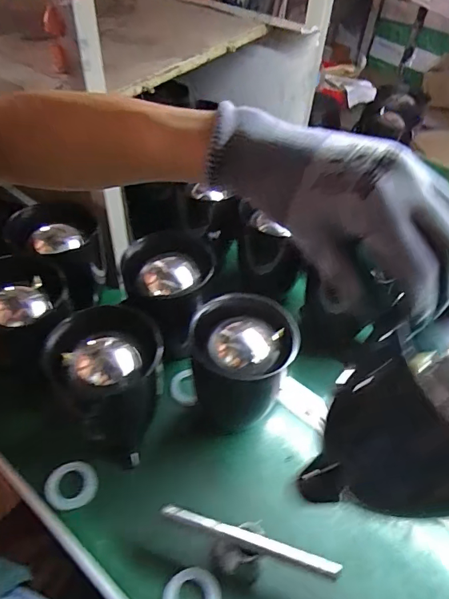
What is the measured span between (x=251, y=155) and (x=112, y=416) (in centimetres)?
42.3

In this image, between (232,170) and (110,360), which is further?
(110,360)

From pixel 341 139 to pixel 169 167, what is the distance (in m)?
0.110

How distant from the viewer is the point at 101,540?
0.530m

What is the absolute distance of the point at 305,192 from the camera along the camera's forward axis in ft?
0.767

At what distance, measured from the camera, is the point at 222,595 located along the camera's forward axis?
49.9 centimetres

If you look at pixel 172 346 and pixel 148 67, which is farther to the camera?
pixel 148 67

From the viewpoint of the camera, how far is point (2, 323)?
21.77 inches

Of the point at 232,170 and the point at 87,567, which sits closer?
the point at 232,170

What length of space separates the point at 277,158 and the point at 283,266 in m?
0.549

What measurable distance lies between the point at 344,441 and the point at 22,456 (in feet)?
1.537

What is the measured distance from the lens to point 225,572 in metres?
0.509

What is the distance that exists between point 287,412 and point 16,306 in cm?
41.4

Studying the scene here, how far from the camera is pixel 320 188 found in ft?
0.747

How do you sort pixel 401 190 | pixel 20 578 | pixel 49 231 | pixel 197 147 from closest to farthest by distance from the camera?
pixel 401 190, pixel 197 147, pixel 20 578, pixel 49 231

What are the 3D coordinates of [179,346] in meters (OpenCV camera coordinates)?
(-0.070, 0.072, 0.668)

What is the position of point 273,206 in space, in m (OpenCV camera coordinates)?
(0.033, -0.062, 0.285)

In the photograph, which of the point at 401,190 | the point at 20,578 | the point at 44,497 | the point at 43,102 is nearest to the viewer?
the point at 401,190

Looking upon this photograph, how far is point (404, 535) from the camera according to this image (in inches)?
21.69

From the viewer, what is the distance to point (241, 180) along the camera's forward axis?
0.896ft

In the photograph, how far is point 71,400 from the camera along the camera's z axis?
0.576 meters

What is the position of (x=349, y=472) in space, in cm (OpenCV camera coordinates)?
(10.0, 13.8, 34.4)

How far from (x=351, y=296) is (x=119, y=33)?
949 millimetres
